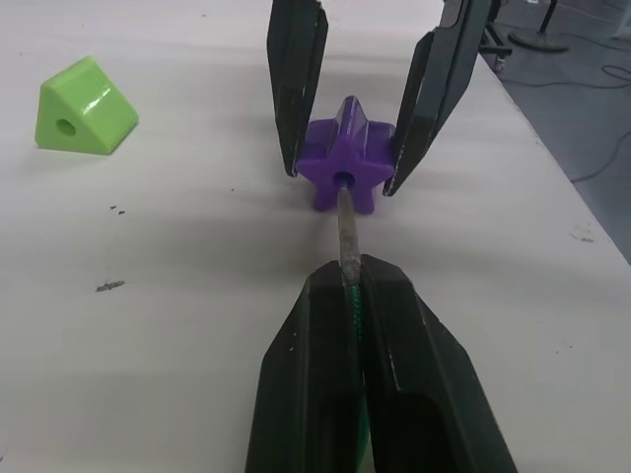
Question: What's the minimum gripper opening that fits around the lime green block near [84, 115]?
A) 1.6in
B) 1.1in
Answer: A

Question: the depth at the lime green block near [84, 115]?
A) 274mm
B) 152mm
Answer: B

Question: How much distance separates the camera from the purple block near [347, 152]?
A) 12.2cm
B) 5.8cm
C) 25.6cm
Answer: A

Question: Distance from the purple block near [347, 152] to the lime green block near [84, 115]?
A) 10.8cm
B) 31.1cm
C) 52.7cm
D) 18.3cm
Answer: A

